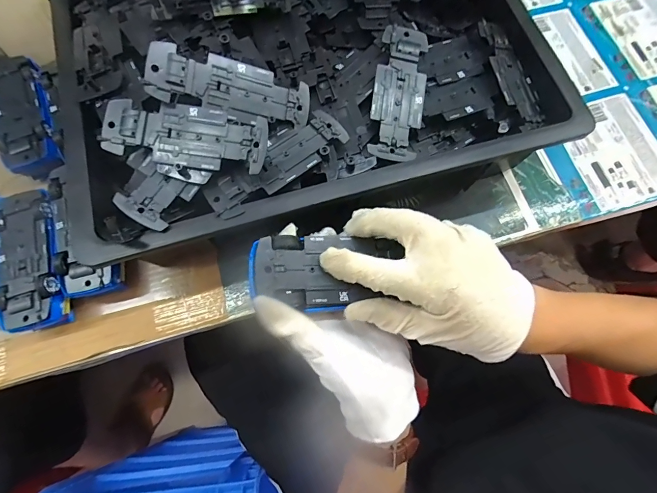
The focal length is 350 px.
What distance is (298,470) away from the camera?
491 mm

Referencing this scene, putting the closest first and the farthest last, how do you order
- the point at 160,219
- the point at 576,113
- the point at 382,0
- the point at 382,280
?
1. the point at 382,280
2. the point at 160,219
3. the point at 576,113
4. the point at 382,0

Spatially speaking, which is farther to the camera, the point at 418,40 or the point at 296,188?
the point at 418,40

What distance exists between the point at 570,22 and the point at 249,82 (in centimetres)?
46.0

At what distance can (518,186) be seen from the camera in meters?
0.397

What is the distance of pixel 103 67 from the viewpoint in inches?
12.19

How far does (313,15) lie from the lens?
0.361 meters

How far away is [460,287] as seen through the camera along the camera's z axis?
20.9 centimetres

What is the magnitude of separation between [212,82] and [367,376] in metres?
0.253

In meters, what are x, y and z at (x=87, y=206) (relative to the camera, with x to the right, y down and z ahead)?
(-0.193, -0.032, 0.281)

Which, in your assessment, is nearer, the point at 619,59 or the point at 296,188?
the point at 296,188

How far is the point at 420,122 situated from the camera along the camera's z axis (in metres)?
0.323

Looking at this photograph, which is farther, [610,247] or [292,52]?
[610,247]

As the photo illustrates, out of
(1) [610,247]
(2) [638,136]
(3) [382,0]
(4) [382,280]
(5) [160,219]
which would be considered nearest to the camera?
(4) [382,280]

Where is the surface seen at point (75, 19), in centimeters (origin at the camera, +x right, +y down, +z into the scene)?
(-24.3, -21.9, 33.7)

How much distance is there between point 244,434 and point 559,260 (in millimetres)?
1084

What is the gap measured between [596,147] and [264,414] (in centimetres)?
55.0

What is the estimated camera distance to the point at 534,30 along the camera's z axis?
0.346 meters

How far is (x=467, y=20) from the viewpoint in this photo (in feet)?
1.256

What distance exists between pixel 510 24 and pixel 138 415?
3.564 feet

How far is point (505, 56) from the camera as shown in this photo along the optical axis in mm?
343

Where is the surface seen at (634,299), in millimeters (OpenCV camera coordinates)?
(269, 46, 308)

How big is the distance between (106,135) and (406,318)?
10.47 inches
